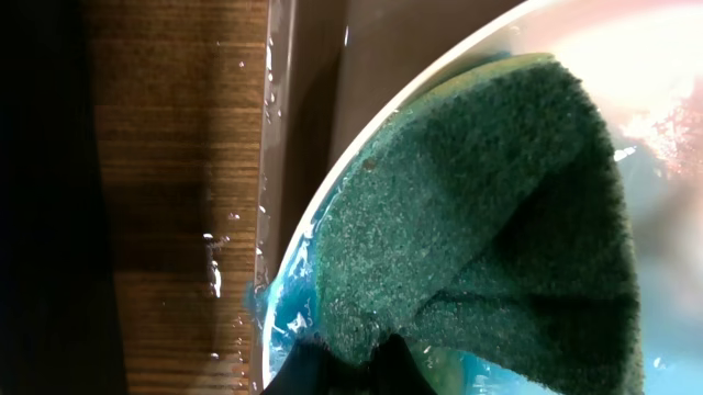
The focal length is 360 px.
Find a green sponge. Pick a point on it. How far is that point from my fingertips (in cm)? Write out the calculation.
Where the fingertips would meet: at (348, 324), depth: about 9.5 cm
Green sponge: at (475, 250), depth: about 8.4 cm
Forward = object depth - fingertip depth = 8.4 - 9.5 = -1.1 cm
Right of the fingertips: about 3.0 cm
Down from the fingertips: about -2.1 cm
Distance = sqrt(forward^2 + right^2 + down^2) = sqrt((-1.1)^2 + 3.0^2 + (-2.1)^2) = 3.8 cm
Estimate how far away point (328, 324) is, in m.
0.07
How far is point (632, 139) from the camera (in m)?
0.09
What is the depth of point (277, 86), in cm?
8.5
